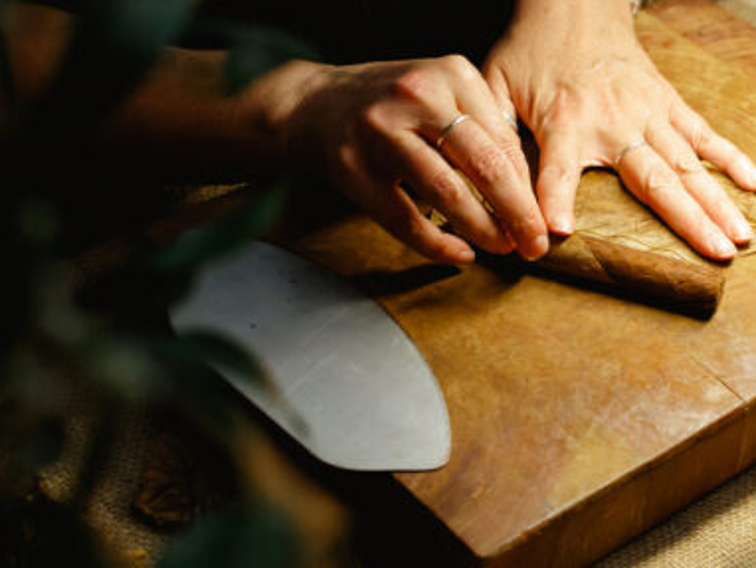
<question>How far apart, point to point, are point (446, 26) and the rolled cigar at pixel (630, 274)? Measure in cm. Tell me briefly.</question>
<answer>Straight line: 39.5 cm.</answer>
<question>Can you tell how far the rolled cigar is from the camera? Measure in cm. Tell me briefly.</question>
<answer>Its depth is about 93.6 cm.</answer>
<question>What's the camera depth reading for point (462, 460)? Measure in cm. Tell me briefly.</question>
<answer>Estimated at 86.2 cm.</answer>
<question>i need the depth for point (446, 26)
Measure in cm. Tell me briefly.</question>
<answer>126.6 cm from the camera.</answer>
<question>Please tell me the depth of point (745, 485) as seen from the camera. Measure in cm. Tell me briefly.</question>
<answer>94.5 cm or so.</answer>
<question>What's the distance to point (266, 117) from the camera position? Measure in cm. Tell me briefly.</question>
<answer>The camera is 100.0 cm from point (266, 117).</answer>
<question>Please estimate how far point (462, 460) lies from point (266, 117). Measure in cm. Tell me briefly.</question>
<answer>They're about 25.8 cm apart.</answer>
